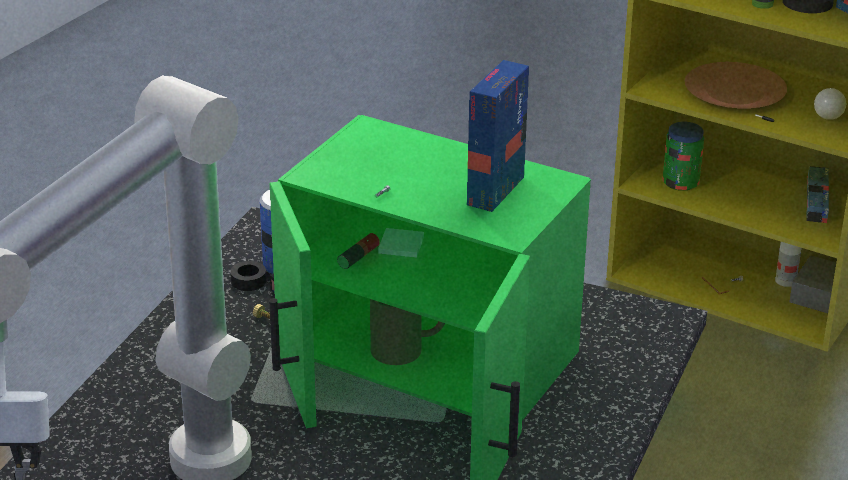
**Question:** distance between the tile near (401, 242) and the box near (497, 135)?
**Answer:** 0.29m.

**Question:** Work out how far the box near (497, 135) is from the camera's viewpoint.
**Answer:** 2.13m.

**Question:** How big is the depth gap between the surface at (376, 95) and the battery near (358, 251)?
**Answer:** 2.76m.

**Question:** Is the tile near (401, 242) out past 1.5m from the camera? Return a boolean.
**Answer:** True

